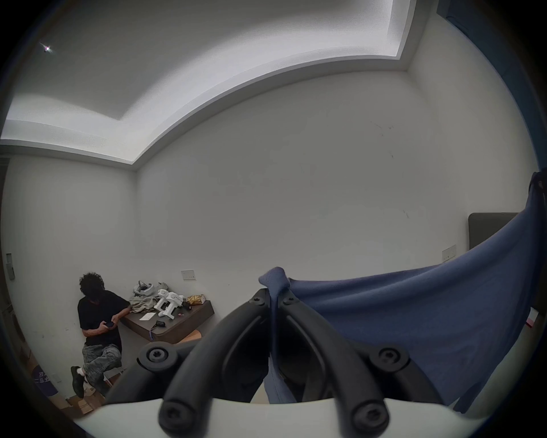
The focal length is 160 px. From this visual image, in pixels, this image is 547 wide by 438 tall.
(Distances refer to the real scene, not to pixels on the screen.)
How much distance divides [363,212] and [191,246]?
4.537 ft

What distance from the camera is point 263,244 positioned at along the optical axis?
1.11 m

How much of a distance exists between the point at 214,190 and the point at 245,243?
0.49 meters

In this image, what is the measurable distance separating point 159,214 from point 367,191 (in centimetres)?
186.0

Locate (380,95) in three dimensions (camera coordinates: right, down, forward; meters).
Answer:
(0.837, -0.975, 0.838)

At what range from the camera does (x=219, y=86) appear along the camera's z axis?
1110mm

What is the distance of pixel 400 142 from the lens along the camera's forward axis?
827mm

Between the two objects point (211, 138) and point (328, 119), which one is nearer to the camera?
point (328, 119)

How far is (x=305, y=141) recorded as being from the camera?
1018 mm

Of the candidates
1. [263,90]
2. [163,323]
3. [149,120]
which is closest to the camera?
[163,323]

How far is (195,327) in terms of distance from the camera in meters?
1.00

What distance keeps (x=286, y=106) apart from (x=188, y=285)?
5.811 ft

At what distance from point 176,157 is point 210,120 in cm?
49.3

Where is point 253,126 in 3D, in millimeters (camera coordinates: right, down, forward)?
(-159, -728, 1121)

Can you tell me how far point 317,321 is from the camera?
6.8 cm

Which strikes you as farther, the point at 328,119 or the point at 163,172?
the point at 163,172

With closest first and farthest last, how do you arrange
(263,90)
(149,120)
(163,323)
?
(163,323) → (263,90) → (149,120)

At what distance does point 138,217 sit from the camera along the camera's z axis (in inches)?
61.60

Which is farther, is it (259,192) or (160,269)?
(160,269)

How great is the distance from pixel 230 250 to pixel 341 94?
4.863 ft

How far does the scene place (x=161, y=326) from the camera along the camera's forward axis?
796 mm

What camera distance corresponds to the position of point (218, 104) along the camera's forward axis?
1109mm

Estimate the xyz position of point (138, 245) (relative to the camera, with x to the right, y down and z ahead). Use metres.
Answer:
(-1.601, 0.299, 1.463)
